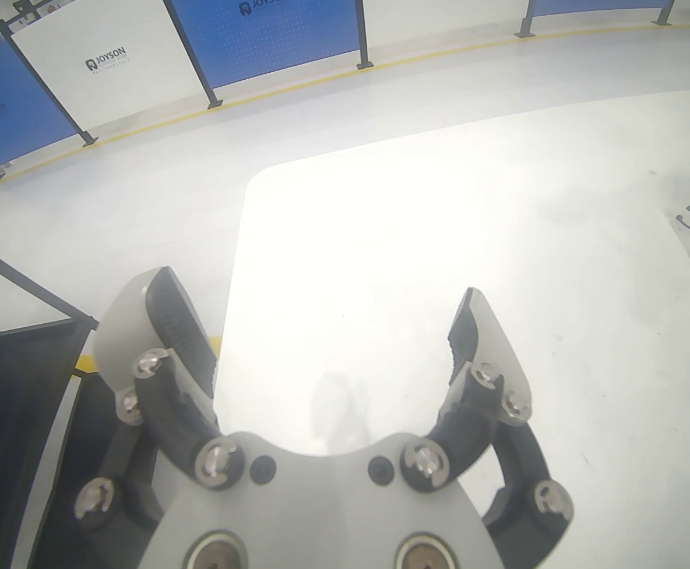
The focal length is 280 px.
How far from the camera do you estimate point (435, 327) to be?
263 mm

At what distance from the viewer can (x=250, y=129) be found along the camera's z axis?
2.22 meters

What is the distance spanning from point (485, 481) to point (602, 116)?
0.52 meters

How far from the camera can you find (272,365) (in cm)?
26.5

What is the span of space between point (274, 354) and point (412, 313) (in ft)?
0.46

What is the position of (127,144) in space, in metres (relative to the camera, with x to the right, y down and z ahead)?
(-2.169, -1.405, 2.520)

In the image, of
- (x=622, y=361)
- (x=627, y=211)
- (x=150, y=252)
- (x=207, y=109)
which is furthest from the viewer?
(x=207, y=109)

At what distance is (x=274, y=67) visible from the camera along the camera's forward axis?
2491mm

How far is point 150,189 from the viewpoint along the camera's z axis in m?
1.97

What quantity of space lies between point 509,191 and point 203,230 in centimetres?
166.0

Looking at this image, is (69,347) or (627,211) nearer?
(627,211)

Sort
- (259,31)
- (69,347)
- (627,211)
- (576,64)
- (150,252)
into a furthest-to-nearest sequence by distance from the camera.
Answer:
(259,31) → (576,64) → (150,252) → (69,347) → (627,211)

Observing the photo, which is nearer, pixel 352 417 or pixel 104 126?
pixel 352 417

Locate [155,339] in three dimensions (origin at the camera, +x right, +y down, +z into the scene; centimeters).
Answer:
(-6.3, 1.8, 8.8)

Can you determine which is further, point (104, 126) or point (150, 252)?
point (104, 126)

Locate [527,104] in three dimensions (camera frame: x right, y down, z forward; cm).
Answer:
(117.8, -115.5, 176.0)

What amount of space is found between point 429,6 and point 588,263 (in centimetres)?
318.5

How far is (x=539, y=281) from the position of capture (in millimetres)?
273

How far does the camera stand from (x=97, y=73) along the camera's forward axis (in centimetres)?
219.6

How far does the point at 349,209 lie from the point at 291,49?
2.93 meters

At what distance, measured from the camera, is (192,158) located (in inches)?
83.17

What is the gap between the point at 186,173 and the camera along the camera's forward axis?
2001mm

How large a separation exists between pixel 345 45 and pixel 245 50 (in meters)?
0.92
